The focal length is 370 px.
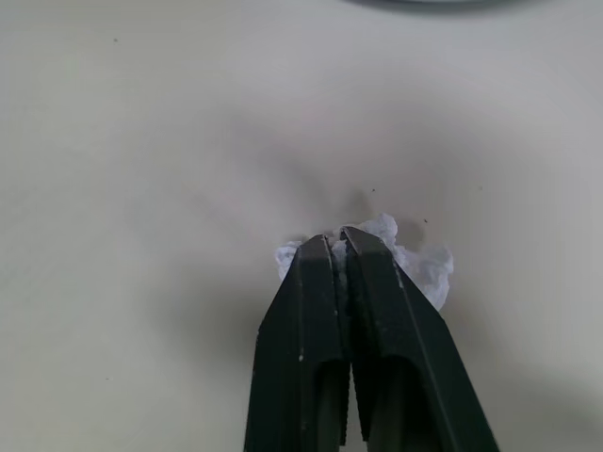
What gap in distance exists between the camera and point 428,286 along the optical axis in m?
0.102

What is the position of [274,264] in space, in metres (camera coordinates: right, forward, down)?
(-0.007, 0.119, 0.013)

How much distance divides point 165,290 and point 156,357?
0.020 meters

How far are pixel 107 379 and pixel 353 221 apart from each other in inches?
3.43

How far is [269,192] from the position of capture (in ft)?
0.425

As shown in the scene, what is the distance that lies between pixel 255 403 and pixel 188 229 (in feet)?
0.255

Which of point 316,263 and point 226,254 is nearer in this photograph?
point 316,263

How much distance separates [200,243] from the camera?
4.78 inches

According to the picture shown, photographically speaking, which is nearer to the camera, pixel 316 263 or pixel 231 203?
pixel 316 263

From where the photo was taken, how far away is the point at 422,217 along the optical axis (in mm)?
123

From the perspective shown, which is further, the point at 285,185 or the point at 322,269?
the point at 285,185

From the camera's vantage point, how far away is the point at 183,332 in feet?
0.354

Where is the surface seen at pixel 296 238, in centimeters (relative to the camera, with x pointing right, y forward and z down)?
(0.0, 12.3, 0.5)

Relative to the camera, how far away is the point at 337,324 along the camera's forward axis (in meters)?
0.062

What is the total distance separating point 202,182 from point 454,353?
98mm

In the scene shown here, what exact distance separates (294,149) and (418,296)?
0.272 feet

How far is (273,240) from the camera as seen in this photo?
122mm

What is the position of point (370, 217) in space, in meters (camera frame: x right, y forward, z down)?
(0.024, 0.125, -0.003)

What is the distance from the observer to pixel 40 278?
11.6 centimetres

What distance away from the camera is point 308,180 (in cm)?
13.2
